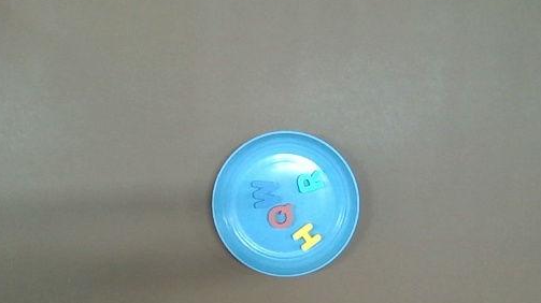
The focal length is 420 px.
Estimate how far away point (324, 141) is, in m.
0.570
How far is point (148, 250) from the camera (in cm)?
59.0
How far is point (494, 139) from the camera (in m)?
0.570
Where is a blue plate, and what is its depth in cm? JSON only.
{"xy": [233, 233], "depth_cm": 57.2}
